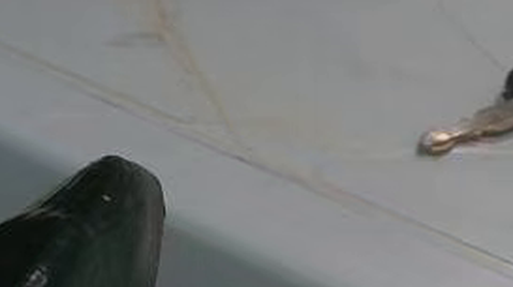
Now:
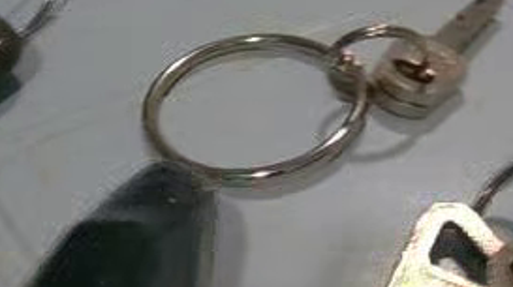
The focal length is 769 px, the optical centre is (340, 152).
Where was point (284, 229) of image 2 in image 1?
out of view
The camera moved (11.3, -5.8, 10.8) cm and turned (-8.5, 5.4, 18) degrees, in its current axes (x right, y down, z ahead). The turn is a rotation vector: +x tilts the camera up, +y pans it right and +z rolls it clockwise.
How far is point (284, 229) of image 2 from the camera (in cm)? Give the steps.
Same point in image 1: out of view, so can't triangulate
Depth by eye ≈ 11.9 cm
